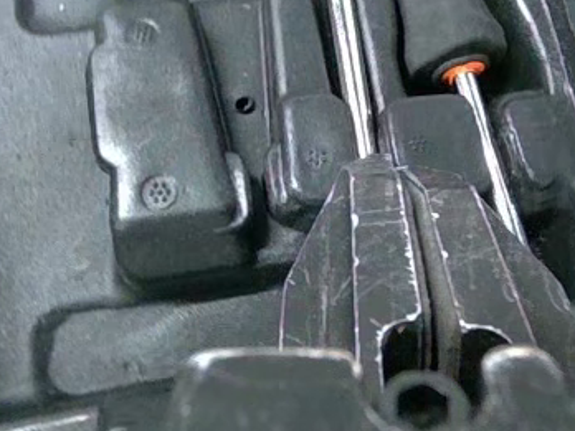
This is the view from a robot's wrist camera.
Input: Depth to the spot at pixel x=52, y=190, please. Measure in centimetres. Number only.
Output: 12.6
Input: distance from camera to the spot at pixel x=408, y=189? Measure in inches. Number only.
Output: 3.5
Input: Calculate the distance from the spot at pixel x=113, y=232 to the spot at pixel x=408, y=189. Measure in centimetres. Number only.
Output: 4.9
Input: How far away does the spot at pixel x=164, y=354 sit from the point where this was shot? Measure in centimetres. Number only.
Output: 12.0
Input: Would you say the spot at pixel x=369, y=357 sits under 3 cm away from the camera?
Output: No.
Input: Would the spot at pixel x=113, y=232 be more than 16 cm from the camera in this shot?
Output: No.
